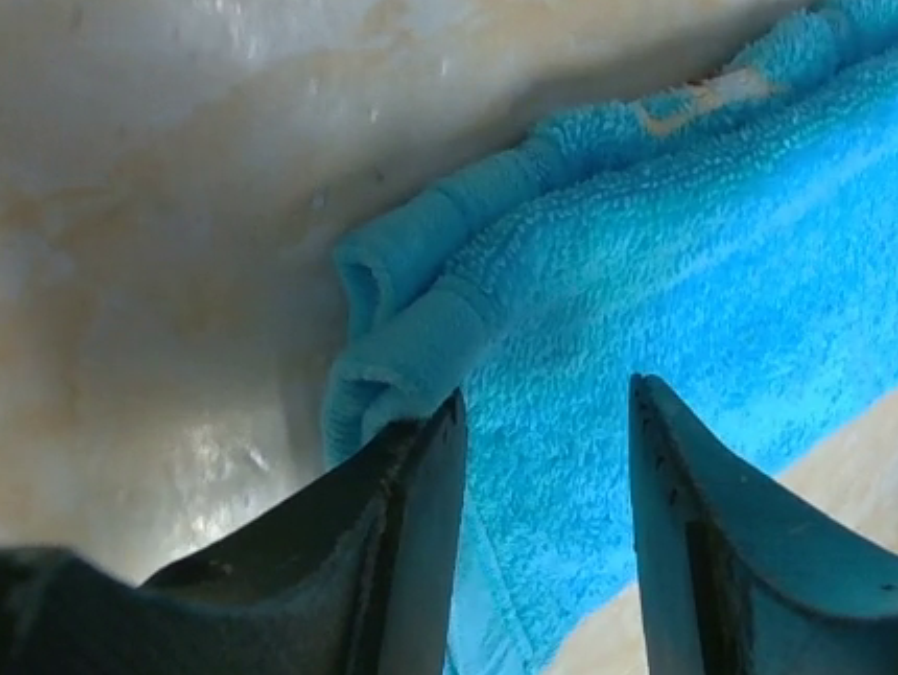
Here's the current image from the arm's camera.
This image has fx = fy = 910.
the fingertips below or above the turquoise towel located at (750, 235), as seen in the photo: below
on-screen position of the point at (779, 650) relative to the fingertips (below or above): below
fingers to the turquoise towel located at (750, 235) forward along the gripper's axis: 3.6 cm
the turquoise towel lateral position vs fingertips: 4.0 cm right
